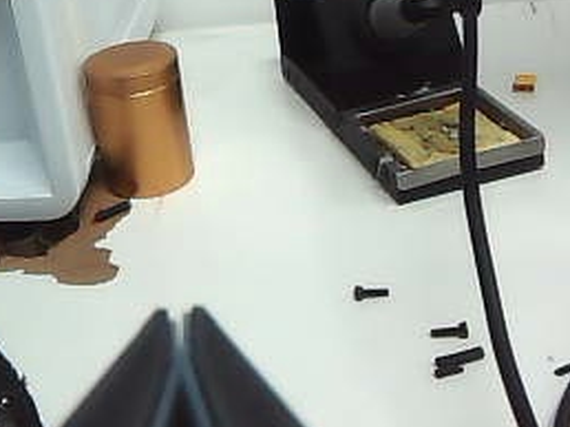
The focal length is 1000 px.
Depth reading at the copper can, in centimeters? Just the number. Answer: 44.9
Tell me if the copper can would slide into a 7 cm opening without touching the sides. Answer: yes
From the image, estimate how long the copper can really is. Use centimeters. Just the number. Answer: 7.3
